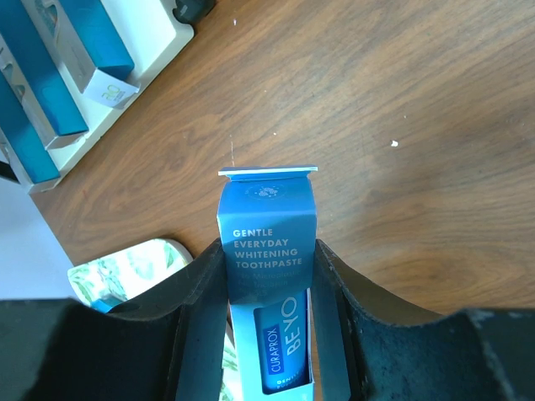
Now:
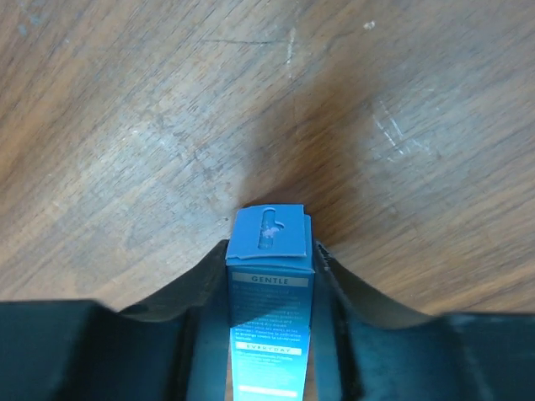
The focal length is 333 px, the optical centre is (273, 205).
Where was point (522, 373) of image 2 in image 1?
on the gripper
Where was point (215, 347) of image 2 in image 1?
on the gripper
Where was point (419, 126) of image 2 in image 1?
out of view
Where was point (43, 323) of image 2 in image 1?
on the gripper
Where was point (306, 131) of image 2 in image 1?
out of view
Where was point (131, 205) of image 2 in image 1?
out of view
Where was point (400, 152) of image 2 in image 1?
out of view
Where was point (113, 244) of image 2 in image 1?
out of view
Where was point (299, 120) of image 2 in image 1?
out of view
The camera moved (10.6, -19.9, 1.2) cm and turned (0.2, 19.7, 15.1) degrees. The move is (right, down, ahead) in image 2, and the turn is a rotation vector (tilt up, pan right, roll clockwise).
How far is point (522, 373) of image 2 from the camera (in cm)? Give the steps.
In image 1: it moves with the camera, so can't triangulate
Depth: about 3.0 cm
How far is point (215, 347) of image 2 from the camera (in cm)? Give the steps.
In image 1: it moves with the camera, so can't triangulate
Depth: about 9.4 cm
